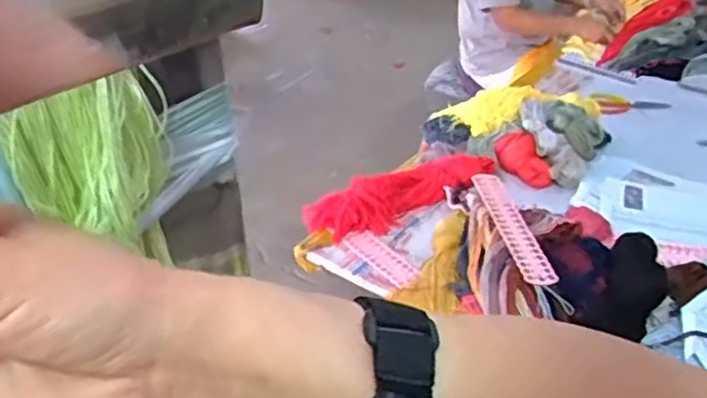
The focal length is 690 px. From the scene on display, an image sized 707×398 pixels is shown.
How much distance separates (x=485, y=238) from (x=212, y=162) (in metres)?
0.856

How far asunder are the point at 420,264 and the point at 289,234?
0.943 metres

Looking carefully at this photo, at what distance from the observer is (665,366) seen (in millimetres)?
274

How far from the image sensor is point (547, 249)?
1152 mm

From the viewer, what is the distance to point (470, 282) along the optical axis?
1.110 meters

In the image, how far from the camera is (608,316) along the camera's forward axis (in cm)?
107.8

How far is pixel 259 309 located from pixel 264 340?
1.1 cm

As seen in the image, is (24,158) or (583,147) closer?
(24,158)

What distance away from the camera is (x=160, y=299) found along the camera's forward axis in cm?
21.7

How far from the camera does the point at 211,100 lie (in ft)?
1.115

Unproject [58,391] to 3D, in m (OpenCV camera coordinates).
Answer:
(-0.091, 0.059, 0.220)

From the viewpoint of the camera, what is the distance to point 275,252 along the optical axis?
2.045m

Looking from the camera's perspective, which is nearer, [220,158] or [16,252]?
[16,252]

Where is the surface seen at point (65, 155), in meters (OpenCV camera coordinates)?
(-0.113, -0.017, 0.281)

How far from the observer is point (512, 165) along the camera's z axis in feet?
4.686

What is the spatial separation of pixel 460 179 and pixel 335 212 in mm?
258

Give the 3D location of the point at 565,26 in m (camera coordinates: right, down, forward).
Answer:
(0.610, -0.496, 1.957)

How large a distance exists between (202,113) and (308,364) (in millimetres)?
156

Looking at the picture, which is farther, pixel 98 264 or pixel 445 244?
pixel 445 244

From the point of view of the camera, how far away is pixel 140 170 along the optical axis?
0.300 m

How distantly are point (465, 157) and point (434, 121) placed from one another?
0.672 feet

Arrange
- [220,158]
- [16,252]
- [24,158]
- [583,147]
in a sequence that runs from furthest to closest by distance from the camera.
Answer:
1. [583,147]
2. [220,158]
3. [24,158]
4. [16,252]

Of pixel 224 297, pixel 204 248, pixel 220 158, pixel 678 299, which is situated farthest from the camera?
pixel 678 299
